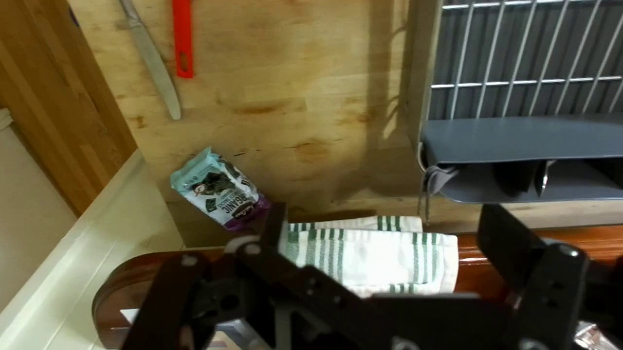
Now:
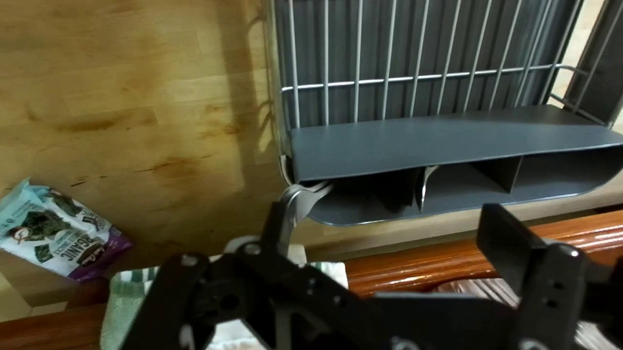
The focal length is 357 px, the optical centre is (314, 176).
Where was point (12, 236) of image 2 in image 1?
[193, 190]
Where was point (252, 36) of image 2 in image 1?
[394, 43]
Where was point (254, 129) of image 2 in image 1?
[382, 118]
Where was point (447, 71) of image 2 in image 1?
[570, 76]
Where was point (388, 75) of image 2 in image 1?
[514, 78]
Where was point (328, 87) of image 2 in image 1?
[458, 87]
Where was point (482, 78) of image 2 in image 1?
[604, 83]
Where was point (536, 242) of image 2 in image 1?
on the gripper
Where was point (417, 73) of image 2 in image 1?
[542, 77]
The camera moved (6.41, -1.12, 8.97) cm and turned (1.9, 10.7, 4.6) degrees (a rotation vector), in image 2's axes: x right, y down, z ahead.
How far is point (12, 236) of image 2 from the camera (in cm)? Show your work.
Same point in image 1: (193, 190)
Lens distortion: small
With the camera's turn undone = (193, 190) rotated by (-1.9, -10.7, -4.6) degrees = (115, 217)
Shift in x = 115 - 12 = 103 px
Pixels from centre = 115 - 314 = -199 px
Depth = (focal length · move right - pixels from centre · move ahead) / shift = (357 · 6.41 - (-199) · 8.97) / 103 = (2288.37 - (-1785.03)) / 103 = 4073.4 / 103 = 39.5 cm
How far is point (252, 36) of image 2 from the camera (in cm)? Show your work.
Same point in image 1: (394, 43)
Lens distortion: small
With the camera's turn undone = (394, 43) rotated by (-1.9, -10.7, -4.6) degrees = (316, 56)
Shift in x = 316 - 252 = 64 px
Pixels from centre = 316 - 314 = 2 px
Depth = (focal length · move right - pixels from centre · move ahead) / shift = (357 · 6.41 - 2 · 8.97) / 64 = (2288.37 - 17.94) / 64 = 2270.43 / 64 = 35.5 cm
